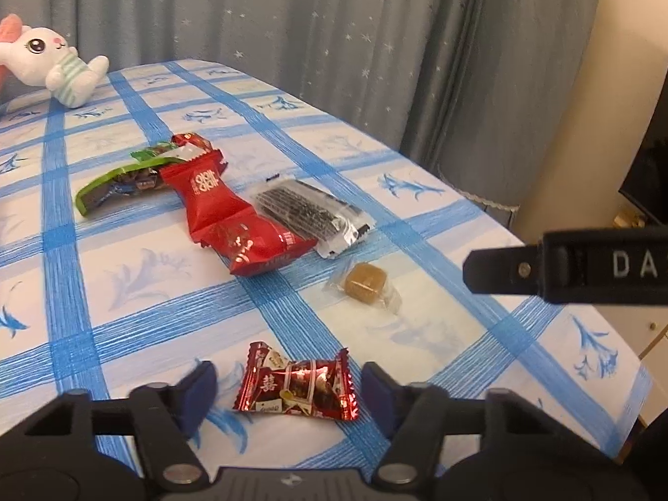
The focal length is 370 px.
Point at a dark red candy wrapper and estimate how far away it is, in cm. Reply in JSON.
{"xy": [276, 384], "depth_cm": 15.7}
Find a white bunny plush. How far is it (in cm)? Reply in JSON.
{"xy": [41, 59], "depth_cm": 34.4}
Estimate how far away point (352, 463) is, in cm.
14.5
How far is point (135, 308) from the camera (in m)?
0.195
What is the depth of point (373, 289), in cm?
21.0
